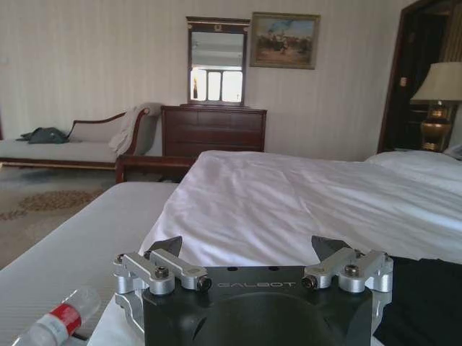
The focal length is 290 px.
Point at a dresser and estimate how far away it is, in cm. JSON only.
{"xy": [195, 130], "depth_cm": 315.2}
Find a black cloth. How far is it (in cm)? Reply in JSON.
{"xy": [48, 135], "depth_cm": 328.7}
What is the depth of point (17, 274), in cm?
76.3
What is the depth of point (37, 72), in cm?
339.4
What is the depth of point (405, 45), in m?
3.25
